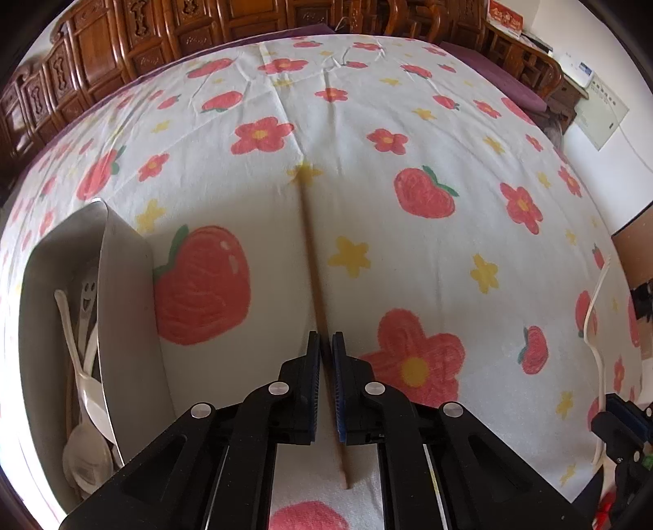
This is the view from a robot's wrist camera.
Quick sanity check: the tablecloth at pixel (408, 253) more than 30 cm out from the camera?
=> No.
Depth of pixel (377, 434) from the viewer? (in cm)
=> Approximately 6.6 cm.
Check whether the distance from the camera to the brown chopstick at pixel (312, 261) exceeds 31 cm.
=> No.
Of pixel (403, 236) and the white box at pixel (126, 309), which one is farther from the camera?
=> Pixel (403, 236).
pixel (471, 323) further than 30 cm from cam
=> No.
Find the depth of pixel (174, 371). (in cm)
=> Approximately 12.0 cm.
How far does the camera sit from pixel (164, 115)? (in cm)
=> Approximately 21.3 cm.
